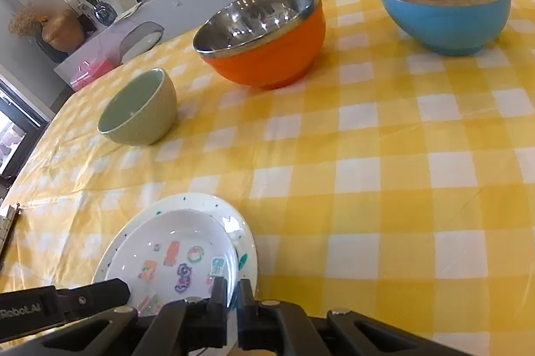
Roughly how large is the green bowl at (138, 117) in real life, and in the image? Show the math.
True span: about 8.3 cm
Opposite edges: (113, 141), (172, 82)
Span in pixels = sqrt((172 - 113)^2 + (141 - 82)^2) = 83 px
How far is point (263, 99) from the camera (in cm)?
28.5
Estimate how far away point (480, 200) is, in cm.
14.3
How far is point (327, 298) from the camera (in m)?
0.165
